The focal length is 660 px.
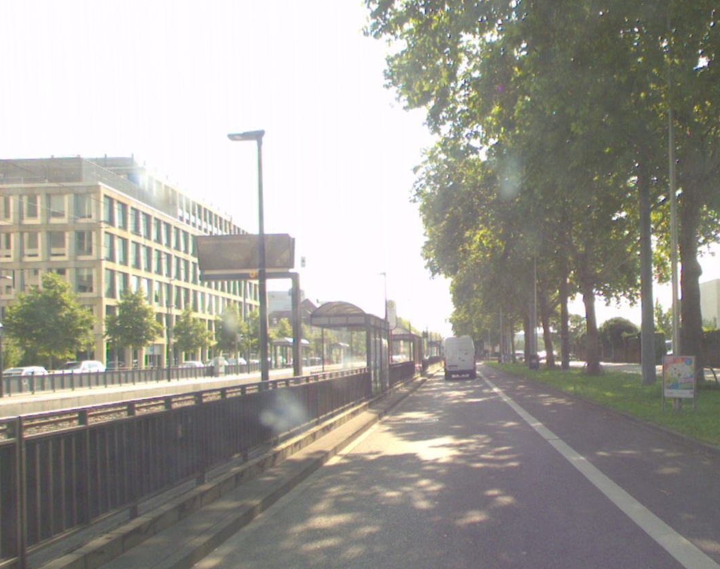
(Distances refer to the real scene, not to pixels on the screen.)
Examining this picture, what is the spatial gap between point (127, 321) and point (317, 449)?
180ft

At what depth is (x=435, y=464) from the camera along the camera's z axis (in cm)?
894

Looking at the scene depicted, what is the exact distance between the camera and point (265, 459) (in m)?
8.67

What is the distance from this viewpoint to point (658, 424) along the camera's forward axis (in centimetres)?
1107

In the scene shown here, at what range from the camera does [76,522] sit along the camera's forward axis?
4821mm

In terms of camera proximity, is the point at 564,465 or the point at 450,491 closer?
the point at 450,491

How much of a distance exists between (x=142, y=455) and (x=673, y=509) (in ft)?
15.7

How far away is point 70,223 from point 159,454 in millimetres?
71297

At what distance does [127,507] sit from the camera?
5.49 m

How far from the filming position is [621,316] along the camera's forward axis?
63.2 metres

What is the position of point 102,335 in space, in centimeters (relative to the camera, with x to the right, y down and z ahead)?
(-2509, 535, 7075)

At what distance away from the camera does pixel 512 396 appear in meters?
22.0

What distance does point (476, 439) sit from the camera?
37.8ft

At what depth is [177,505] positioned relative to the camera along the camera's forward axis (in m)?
6.07

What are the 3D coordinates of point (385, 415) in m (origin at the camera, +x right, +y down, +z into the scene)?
(0.75, 3.50, 17.63)

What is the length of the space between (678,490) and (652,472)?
1.08 meters

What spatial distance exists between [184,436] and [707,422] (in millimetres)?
8974

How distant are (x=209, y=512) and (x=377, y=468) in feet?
10.3

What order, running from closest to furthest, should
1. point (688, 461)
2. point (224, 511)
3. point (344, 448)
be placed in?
point (224, 511), point (688, 461), point (344, 448)

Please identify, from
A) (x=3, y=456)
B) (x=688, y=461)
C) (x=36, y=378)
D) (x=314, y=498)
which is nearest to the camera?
(x=314, y=498)

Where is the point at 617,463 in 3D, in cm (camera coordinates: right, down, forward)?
(339, 231, 810)

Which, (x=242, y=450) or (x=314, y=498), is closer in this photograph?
(x=314, y=498)

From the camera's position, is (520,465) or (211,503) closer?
(211,503)
